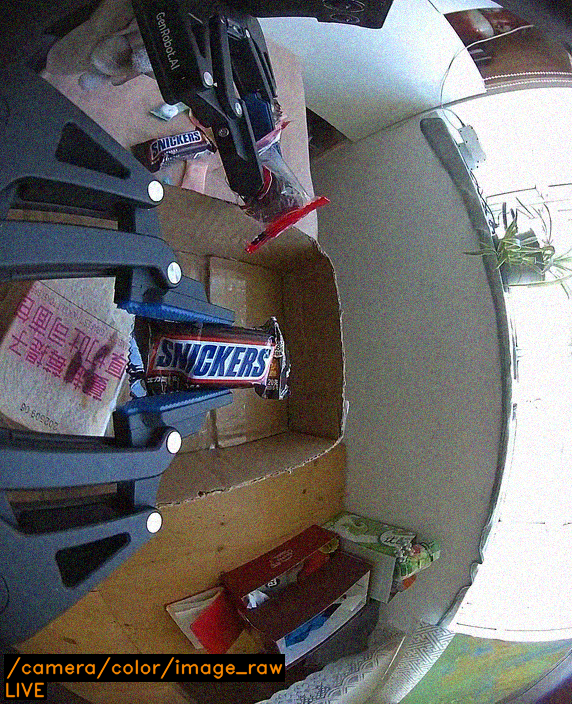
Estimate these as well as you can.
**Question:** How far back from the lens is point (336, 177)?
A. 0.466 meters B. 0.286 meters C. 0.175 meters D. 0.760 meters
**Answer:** D

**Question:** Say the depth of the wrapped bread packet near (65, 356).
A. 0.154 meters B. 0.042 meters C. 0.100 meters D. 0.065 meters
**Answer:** C

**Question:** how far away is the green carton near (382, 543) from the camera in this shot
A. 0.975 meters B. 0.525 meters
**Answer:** B

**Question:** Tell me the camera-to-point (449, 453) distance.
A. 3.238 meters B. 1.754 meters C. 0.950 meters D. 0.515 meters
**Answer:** D

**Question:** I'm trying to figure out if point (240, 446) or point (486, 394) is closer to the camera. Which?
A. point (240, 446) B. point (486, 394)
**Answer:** A

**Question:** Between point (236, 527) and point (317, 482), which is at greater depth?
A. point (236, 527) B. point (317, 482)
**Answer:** B

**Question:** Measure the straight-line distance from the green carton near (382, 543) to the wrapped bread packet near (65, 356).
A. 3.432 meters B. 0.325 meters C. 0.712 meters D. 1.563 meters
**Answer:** C

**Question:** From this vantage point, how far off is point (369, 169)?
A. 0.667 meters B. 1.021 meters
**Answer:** A

